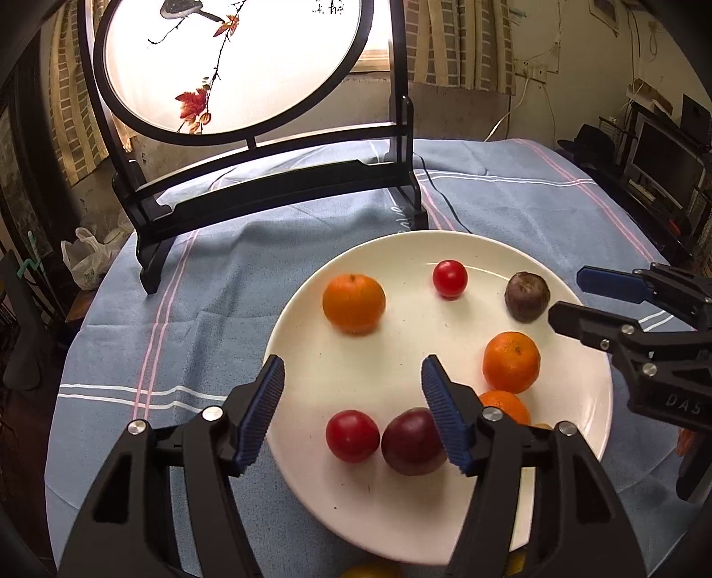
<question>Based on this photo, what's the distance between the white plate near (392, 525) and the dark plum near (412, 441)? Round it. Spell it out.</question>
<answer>Five centimetres.</answer>
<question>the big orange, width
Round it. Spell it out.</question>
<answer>Five centimetres.</answer>
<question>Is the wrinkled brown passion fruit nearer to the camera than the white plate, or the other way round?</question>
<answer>The white plate.</answer>
